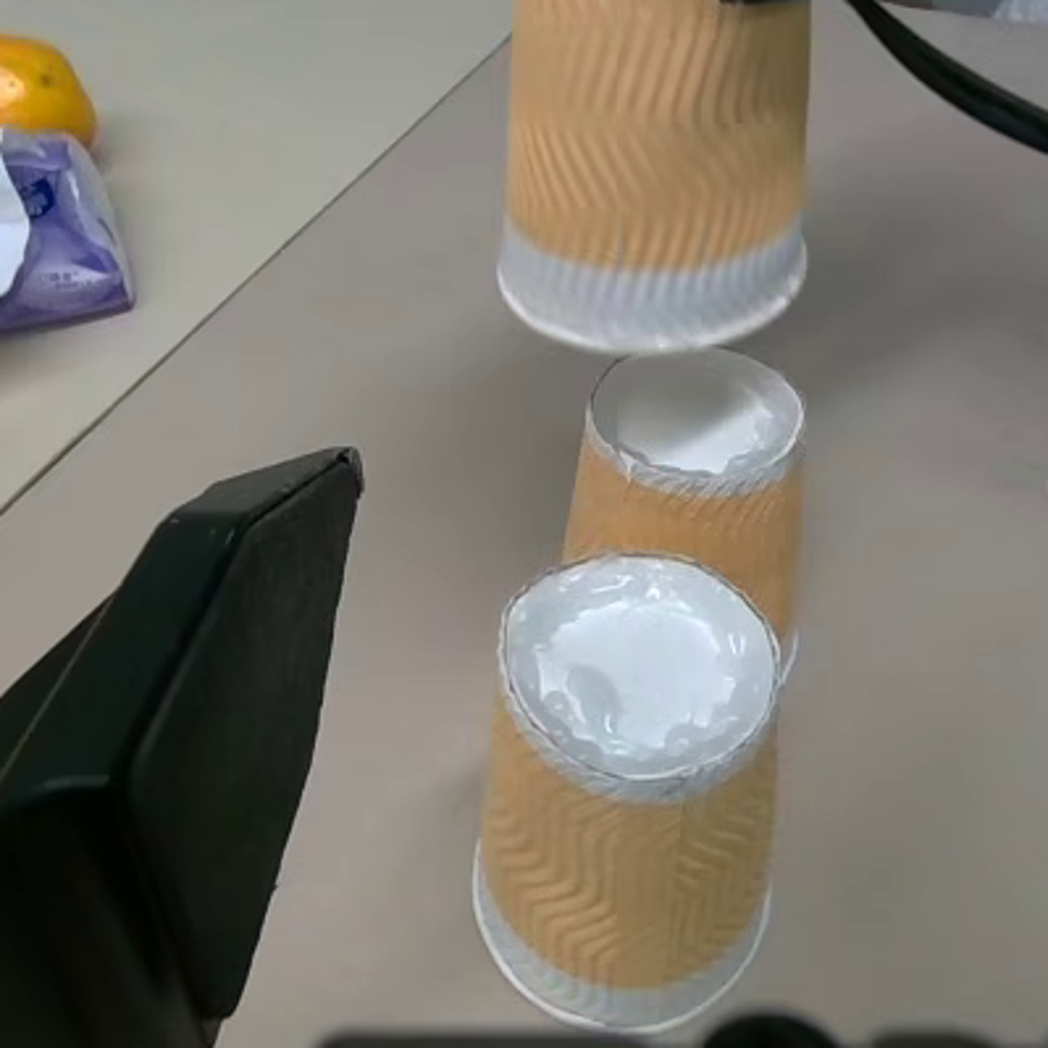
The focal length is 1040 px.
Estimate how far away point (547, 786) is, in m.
0.182
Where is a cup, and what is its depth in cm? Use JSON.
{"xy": [621, 878], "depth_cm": 18.8}
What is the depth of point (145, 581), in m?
0.070
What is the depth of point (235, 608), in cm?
7.2
